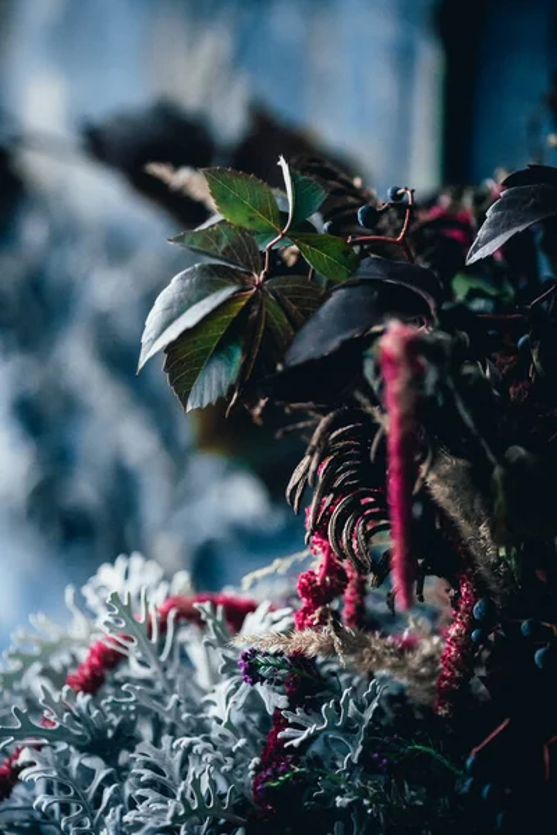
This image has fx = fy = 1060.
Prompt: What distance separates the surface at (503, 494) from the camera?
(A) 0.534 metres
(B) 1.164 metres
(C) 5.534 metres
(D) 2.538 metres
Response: (A)

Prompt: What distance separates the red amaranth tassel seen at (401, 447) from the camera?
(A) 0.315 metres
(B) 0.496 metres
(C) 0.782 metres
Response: (B)

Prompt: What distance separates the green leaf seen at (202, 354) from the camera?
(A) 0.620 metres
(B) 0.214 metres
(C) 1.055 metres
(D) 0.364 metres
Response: (A)

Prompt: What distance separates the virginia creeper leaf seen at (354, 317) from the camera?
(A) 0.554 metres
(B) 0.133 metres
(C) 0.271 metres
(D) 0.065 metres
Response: (A)

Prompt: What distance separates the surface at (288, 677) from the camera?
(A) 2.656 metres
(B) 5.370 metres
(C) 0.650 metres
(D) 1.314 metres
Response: (C)

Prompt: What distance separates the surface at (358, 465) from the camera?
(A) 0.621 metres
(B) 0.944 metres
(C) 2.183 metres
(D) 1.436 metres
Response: (A)

